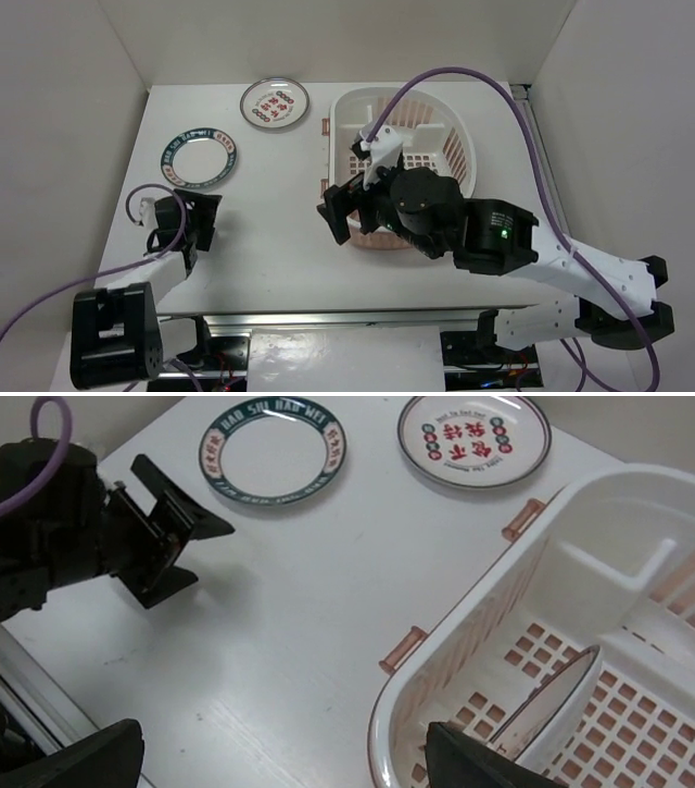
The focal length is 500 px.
Q1. How distant is the dish rack @ (x=402, y=699) from the gripper fingertips? Report lengths in mm. Just the number.
A1. 251

